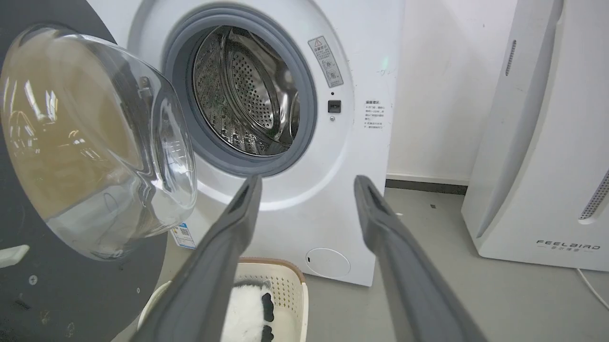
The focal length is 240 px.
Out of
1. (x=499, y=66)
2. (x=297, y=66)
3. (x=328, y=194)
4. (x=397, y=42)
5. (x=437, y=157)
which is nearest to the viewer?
(x=397, y=42)

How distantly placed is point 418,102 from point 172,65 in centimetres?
72.8

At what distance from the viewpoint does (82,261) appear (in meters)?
0.22

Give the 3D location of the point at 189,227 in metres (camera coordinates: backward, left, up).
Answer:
(-0.672, 0.333, -0.170)

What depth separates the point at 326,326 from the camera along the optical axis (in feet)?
1.76

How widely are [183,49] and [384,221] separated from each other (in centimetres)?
51.7

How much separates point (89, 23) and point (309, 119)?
1.106ft

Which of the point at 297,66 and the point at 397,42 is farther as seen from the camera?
the point at 297,66

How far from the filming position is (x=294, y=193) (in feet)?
1.71

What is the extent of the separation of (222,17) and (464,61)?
2.312 ft

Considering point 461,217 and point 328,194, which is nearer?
point 328,194

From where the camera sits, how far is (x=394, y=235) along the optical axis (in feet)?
0.24

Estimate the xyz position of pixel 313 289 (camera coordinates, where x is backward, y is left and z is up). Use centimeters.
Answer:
(-61.7, -2.4, -32.1)

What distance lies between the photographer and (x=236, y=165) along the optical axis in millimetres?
546

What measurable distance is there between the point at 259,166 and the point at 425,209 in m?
0.66

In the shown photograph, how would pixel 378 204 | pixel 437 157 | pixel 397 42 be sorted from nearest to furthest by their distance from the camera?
pixel 378 204, pixel 397 42, pixel 437 157

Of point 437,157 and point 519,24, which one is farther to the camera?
point 437,157

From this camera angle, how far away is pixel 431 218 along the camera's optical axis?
0.82m

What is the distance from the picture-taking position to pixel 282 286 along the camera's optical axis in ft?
1.76

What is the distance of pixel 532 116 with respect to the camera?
47.0 centimetres

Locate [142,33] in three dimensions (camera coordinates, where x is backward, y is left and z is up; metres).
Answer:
(-0.446, 0.318, 0.266)

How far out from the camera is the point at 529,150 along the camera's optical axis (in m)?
0.48

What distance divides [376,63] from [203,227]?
23.02 inches
